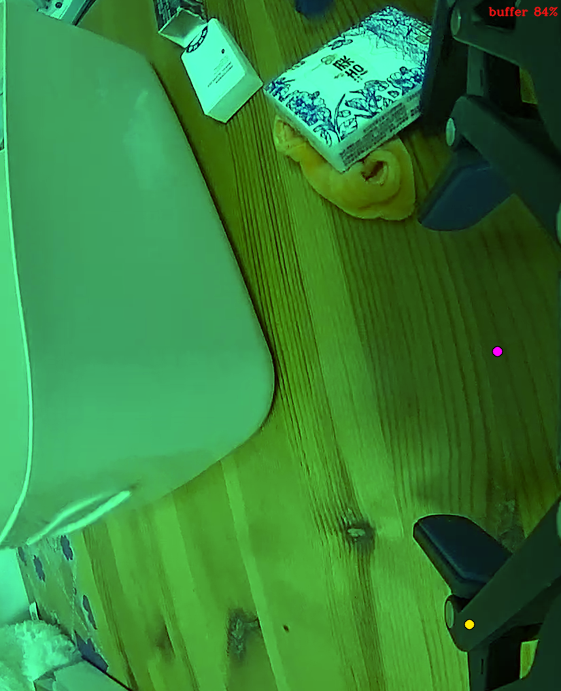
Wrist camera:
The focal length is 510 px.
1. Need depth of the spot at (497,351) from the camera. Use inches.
6.0 inches
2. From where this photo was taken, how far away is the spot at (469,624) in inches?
3.2 inches
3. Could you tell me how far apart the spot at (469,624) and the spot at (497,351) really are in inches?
3.7 inches
